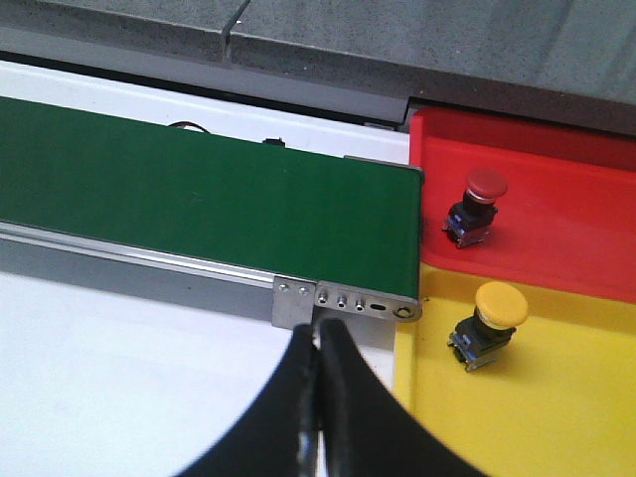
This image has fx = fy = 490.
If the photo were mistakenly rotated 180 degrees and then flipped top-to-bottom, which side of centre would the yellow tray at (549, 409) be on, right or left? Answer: Left.
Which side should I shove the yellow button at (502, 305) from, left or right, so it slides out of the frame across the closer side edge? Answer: Left.
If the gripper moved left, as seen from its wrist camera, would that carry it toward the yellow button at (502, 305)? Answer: No.
